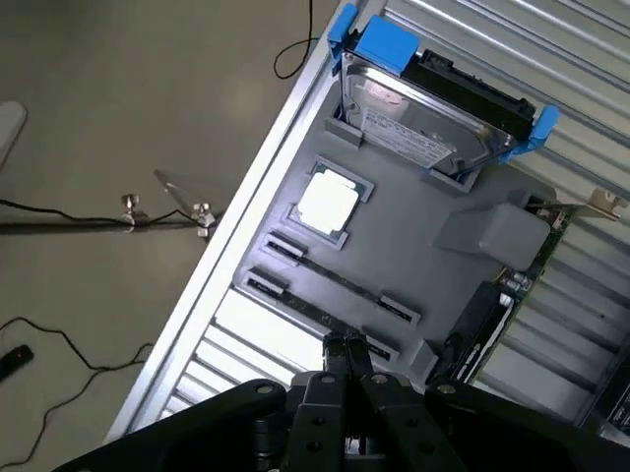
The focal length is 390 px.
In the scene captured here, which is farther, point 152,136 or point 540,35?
point 152,136

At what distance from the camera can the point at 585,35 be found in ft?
1.077

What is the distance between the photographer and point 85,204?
49.73 inches

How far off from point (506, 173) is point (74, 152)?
1.356 meters

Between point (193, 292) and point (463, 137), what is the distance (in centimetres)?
26.6

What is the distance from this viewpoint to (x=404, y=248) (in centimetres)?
33.7

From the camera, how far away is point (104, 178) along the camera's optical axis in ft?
4.118

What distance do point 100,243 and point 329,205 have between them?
1.160 metres

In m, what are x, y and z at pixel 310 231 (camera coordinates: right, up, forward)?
(-0.003, 0.008, 0.334)

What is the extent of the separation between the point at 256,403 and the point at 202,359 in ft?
0.961

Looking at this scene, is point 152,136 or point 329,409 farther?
point 152,136

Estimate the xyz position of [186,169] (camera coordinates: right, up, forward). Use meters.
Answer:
(-0.407, 0.226, 1.231)

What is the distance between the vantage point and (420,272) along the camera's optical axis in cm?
33.6

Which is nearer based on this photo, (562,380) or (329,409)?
(329,409)

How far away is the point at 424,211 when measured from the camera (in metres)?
0.335

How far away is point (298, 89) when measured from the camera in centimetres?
34.7

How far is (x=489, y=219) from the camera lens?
0.206 m

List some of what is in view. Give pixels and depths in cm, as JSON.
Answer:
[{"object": "hard drive", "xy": [413, 124], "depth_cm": 22.7}, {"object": "ram", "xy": [300, 308], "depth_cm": 32.6}]
